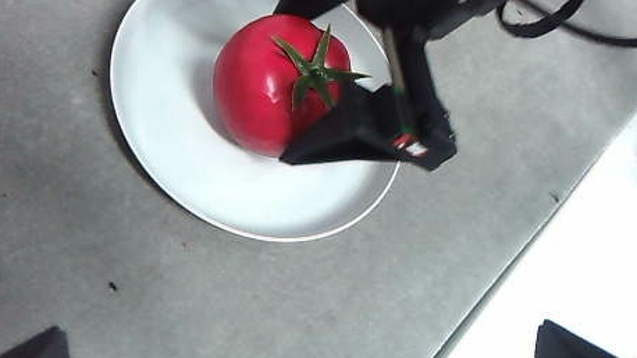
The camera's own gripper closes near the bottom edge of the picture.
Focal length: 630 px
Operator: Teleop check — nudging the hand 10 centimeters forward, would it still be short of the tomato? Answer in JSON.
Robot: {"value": true}
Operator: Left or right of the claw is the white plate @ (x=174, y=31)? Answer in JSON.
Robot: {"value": "left"}
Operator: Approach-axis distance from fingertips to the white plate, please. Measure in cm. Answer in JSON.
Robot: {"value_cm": 29.2}
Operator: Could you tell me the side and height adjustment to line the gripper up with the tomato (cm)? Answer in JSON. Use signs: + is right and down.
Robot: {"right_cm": -2.5, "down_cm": -1.3}
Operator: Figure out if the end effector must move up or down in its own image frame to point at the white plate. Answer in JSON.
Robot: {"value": "up"}
